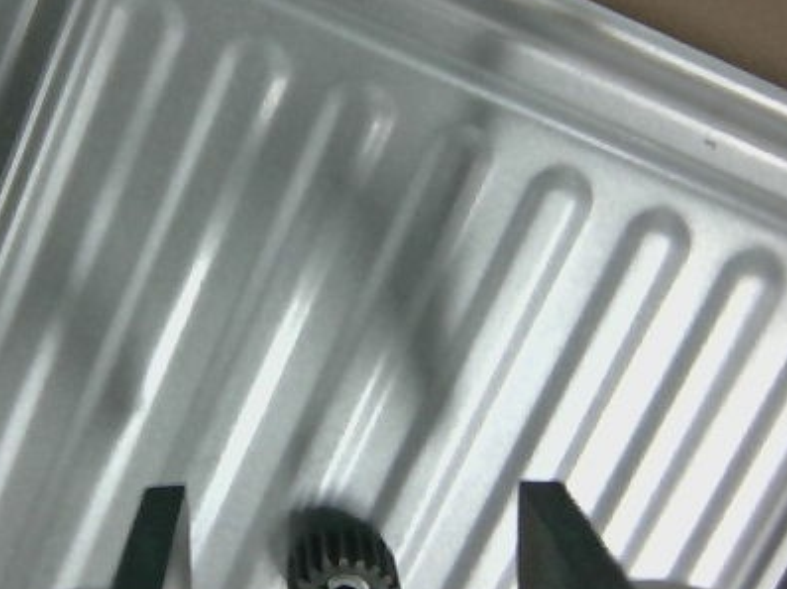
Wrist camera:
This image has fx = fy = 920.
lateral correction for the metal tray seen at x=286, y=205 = left
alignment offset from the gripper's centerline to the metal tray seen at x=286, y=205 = left 1.2 centimeters; up 5.6 centimeters
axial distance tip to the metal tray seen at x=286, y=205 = 1.3 centimeters
